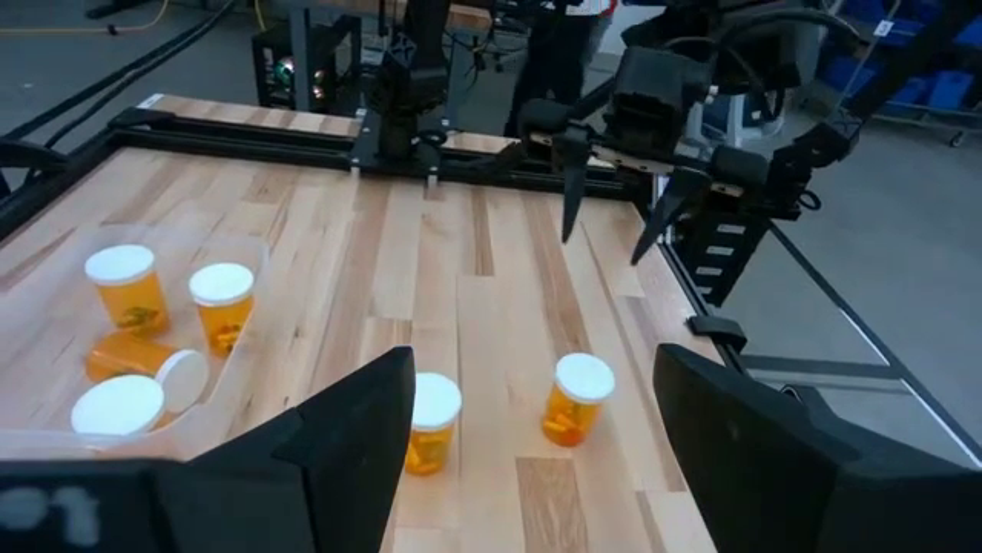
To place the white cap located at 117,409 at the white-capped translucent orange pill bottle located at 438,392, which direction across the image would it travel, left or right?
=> Right
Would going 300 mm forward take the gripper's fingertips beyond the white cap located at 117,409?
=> Yes
